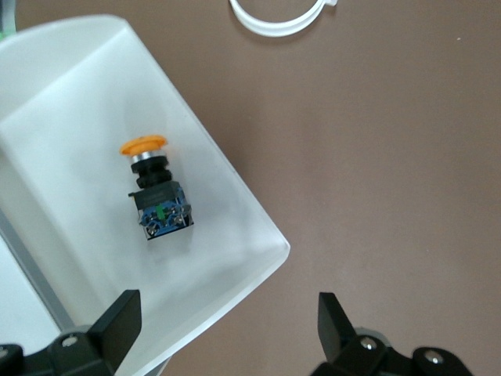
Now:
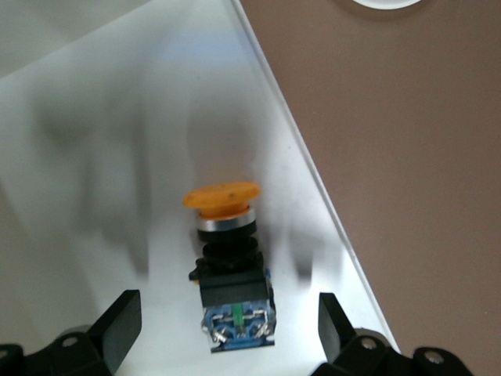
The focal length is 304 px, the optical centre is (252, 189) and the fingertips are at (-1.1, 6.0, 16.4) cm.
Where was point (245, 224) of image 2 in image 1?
[158, 155]
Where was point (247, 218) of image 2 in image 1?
[159, 152]
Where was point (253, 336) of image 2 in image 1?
[171, 224]
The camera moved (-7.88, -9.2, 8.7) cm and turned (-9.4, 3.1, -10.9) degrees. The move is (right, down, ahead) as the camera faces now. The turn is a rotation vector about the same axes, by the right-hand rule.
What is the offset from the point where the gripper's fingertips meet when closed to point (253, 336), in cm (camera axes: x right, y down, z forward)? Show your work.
In image 1: (171, 224)
Lens distortion: small
With the camera's turn undone = (171, 224) rotated by (9.4, -3.1, 10.9) degrees = (153, 157)
Parallax in y = 157 - 336 = -179 px
Pixels from centre = 157 - 189 = -32 px
Depth = (focal length * move down - pixels from centre * move ahead) / parallax = (304 * (-9.2) - (-32) * 8.7) / (-179) = (-2796.8 - (-278.4)) / (-179) = -2518.4 / (-179) = 14.1 cm
Right of the camera = (x - centre x) * depth / focal length = (253 - 252) * 14.1 / 304 = 0.0 cm
Down from the camera = (y - centre y) * depth / focal length = (336 - 189) * 14.1 / 304 = 6.8 cm
From the fingertips = (right, down, depth) - fingertips = (0.0, 6.8, 14.1) - (-1.1, 6.0, 16.4) = (1.1, 0.8, -2.3) cm
Between the fingers? yes
